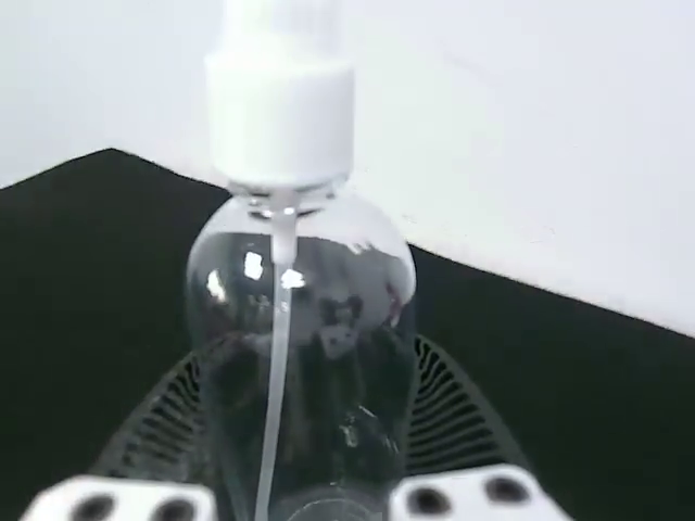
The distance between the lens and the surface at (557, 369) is 8.3 inches.
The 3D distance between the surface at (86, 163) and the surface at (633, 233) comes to 14.6 inches.
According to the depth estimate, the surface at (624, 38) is 8.1 inches from the camera.
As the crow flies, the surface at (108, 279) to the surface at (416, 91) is 7.7 inches.
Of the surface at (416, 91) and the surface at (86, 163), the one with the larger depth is the surface at (86, 163).
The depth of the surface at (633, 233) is 9.4 inches.
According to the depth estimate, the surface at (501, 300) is 9.8 inches from the camera.
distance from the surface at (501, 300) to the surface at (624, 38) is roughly 5.0 inches
